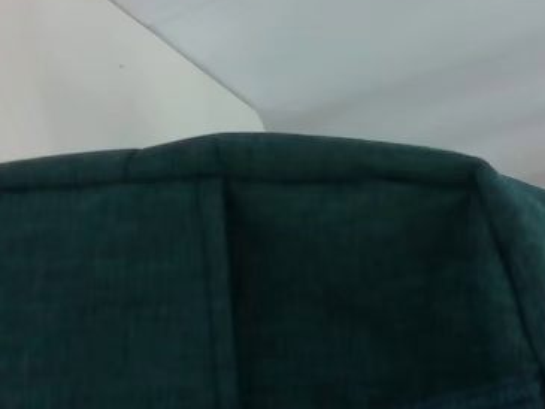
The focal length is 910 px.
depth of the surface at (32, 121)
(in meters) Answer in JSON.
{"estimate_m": 0.447}

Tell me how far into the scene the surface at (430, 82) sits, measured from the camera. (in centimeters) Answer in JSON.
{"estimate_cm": 90.5}

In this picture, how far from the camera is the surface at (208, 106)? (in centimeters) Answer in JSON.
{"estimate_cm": 75.8}

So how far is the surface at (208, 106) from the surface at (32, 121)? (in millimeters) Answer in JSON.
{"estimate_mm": 320}

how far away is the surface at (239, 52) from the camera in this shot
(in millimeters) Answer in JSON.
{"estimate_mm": 736}

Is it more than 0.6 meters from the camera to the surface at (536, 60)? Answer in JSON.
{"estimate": true}

